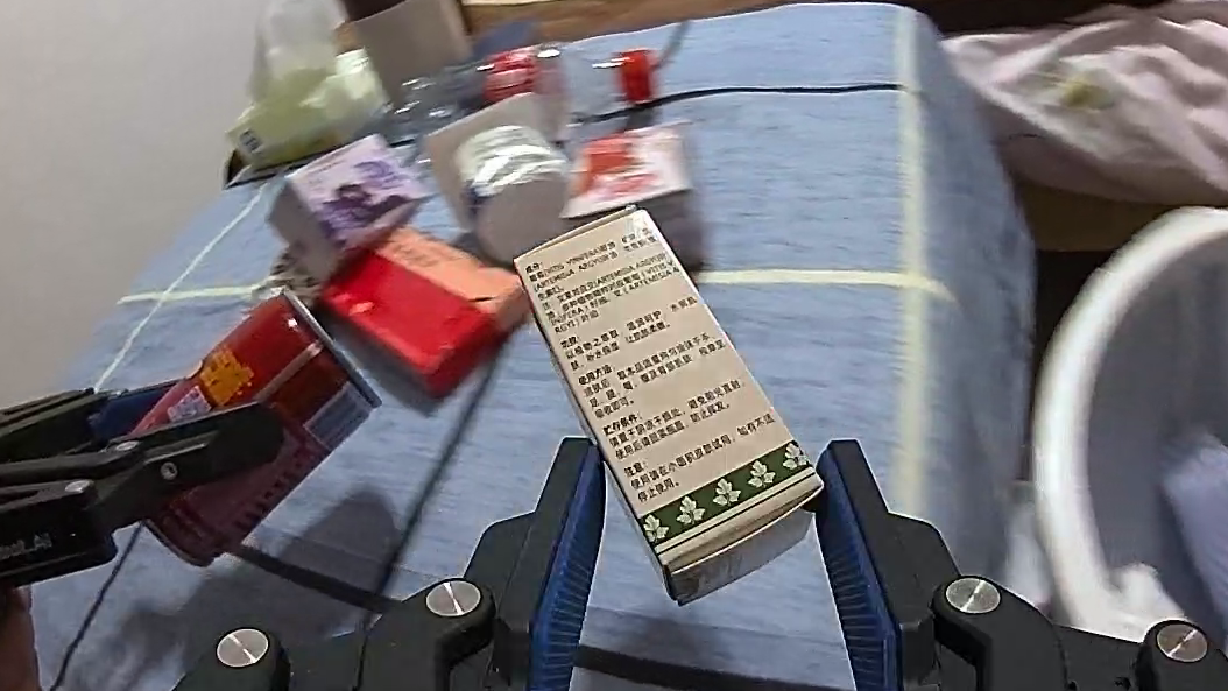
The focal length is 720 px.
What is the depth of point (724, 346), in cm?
12.7
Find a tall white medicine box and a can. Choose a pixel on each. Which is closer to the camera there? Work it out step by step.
Tall white medicine box: at (661, 399), depth ≈ 12.1 cm
Can: at (265, 410), depth ≈ 17.3 cm
Compare the depths: 12.1 < 17.3
Closer: tall white medicine box
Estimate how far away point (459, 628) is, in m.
0.073
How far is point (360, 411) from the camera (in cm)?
20.1
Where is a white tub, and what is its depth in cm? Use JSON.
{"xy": [509, 189], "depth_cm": 29.9}
